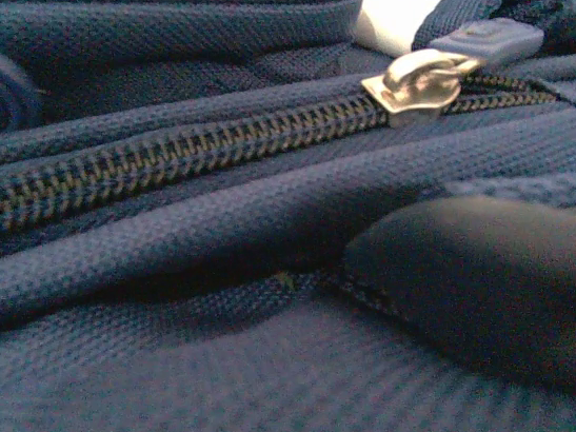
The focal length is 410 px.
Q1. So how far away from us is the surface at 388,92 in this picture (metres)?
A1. 0.101 m

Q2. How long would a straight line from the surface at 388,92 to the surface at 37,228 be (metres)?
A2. 0.083 m

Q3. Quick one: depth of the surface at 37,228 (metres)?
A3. 0.078 m

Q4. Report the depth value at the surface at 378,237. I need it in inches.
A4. 2.9 in

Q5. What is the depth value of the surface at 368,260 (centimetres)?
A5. 7.6 cm

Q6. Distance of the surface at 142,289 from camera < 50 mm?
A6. No

